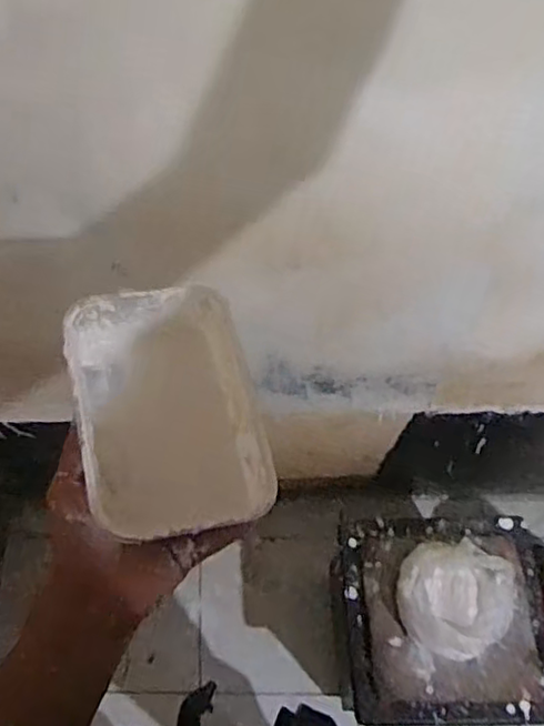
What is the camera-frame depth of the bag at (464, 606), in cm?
103.4
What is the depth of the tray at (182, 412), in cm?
49.0
